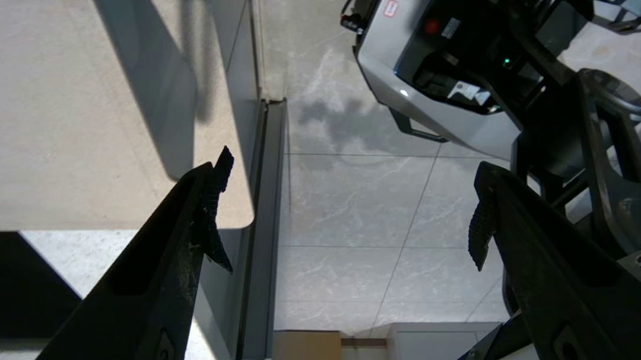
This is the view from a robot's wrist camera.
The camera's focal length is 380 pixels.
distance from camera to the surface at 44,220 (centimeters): 25.7
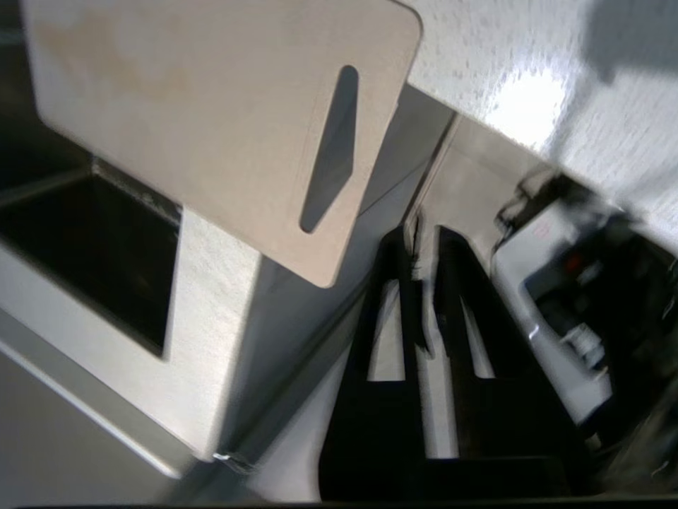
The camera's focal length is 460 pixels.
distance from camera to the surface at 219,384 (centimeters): 59.3
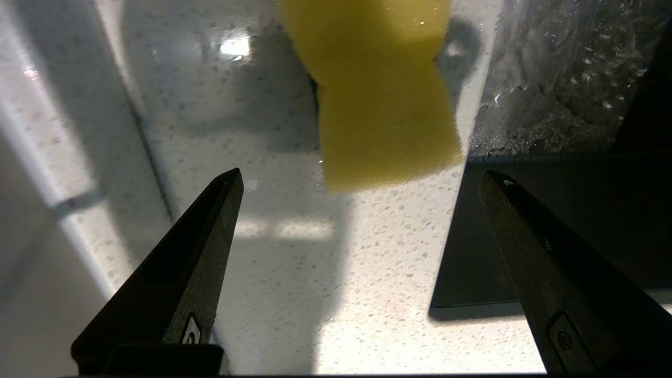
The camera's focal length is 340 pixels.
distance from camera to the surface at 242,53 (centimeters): 13.2
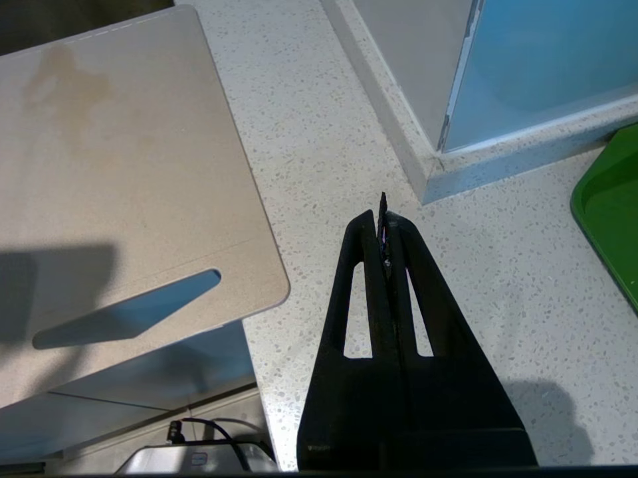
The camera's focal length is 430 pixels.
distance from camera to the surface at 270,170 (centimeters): 39.1
